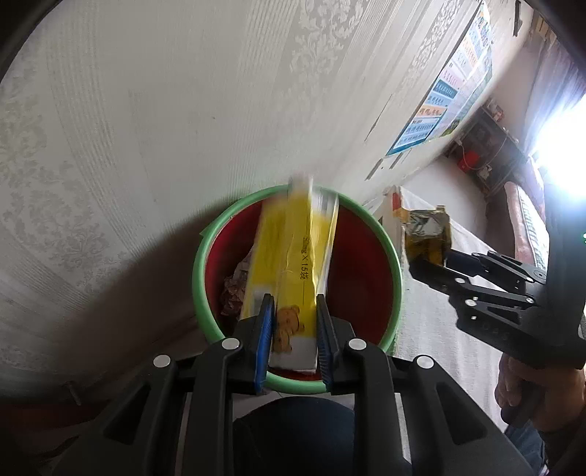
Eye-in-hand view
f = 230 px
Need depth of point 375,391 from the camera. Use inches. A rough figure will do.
I'd say 2 inches.

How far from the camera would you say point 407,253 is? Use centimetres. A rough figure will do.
Around 16 centimetres.

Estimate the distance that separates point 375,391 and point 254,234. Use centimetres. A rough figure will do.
roughly 29 centimetres

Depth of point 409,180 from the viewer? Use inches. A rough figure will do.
The camera is 50 inches from point 409,180.

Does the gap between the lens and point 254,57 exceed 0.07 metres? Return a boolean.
true

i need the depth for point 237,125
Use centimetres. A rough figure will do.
It's about 18 centimetres away.

